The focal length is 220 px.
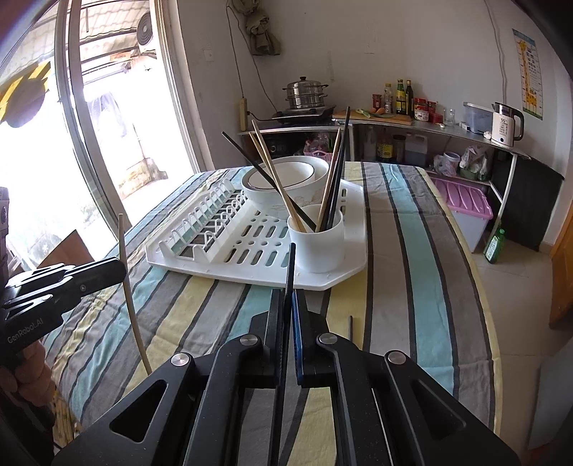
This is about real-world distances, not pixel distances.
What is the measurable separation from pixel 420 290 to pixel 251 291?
0.217 m

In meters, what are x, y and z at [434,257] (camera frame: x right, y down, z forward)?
(0.217, 0.024, 0.266)

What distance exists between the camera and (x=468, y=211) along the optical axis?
2.973ft

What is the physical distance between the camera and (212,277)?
0.294 metres

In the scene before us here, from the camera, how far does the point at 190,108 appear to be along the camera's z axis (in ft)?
3.436

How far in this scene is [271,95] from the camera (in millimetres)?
1497

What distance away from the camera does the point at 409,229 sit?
0.323 meters

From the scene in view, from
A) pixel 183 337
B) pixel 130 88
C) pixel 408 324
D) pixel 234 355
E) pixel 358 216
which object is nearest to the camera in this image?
pixel 234 355

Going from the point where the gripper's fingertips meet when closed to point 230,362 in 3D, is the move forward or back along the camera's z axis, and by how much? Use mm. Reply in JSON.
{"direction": "back", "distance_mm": 64}

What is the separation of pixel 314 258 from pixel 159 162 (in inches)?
127.90

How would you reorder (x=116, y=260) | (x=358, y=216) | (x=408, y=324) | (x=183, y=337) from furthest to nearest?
(x=358, y=216), (x=183, y=337), (x=408, y=324), (x=116, y=260)

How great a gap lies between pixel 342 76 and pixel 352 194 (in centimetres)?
136.7

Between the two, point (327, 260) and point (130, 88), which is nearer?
point (327, 260)

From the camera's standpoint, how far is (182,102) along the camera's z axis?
3.292ft

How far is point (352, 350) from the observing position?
70mm

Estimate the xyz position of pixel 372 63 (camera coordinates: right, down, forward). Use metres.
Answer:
(0.595, -1.199, 1.051)

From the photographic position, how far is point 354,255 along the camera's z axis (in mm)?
276

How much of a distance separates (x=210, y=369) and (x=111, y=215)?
3.846 ft

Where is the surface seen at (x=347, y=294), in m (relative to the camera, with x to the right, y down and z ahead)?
(0.075, 0.065, 0.252)

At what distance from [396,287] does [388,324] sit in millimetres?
54

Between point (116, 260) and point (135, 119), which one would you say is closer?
point (116, 260)

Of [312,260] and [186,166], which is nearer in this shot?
[312,260]

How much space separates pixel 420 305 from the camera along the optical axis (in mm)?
217

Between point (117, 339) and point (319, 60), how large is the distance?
71.42 inches

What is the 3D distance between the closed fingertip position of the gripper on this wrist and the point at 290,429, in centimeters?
13.2

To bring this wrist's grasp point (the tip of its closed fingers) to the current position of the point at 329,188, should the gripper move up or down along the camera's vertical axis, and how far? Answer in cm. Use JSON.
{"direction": "up", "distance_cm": 10.3}

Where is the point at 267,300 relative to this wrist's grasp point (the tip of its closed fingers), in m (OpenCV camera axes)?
(-0.023, 0.038, 0.135)
